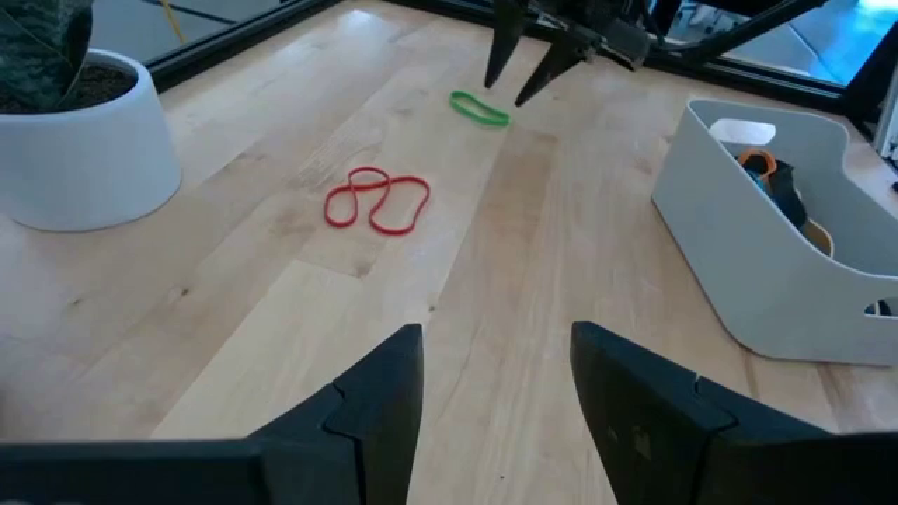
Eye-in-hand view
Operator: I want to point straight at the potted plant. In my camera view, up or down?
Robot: up
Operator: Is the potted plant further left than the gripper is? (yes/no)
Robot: yes
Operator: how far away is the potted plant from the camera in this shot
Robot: 24.6 centimetres
